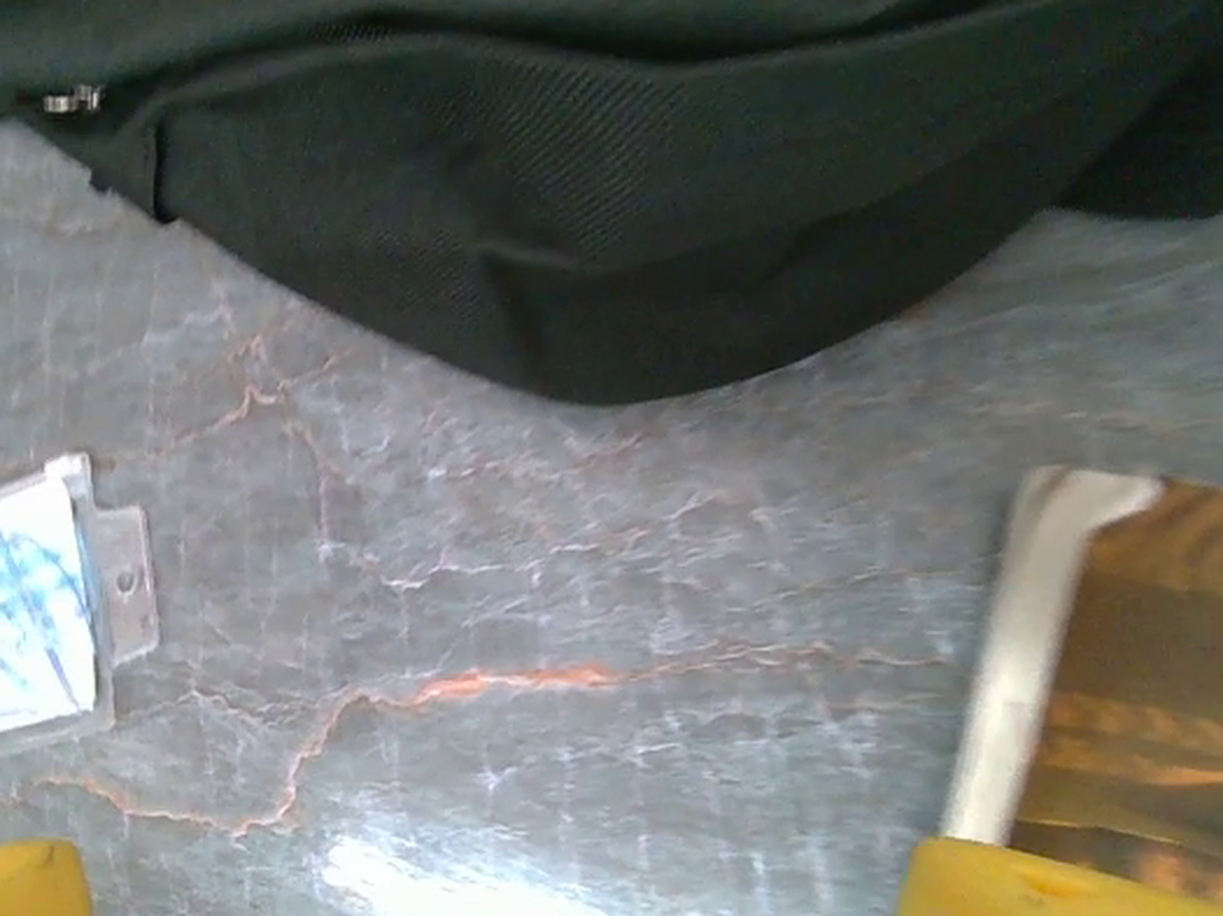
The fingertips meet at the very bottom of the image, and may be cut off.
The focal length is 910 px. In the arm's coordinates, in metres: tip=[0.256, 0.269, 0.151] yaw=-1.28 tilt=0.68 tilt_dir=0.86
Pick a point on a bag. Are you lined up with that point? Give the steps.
Bag: at (602, 196)
Spot straight below the gripper: (718, 744)
Offset right in the image ≈ 0.002 m
Offset up in the image ≈ 0.090 m
Image right, in the arm's axes = (cos(yaw), sin(yaw)) = (cos(-1.28), sin(-1.28)) = (0.287, -0.958)
Image up, in the arm's axes = (-sin(yaw), cos(yaw)) = (0.958, 0.287)
Move = offset right · image right + offset up · image up = 0.002 · (0.287, -0.958) + 0.090 · (0.958, 0.287) = (0.087, 0.024) m
Goal = tip + move = (0.256, 0.269) + (0.087, 0.024) = (0.343, 0.293) m
Distance to move = √(0.087² + 0.024²) = 0.090 m
Lined up (within 0.02 m)? 0.090 ≥ 0.02, so no
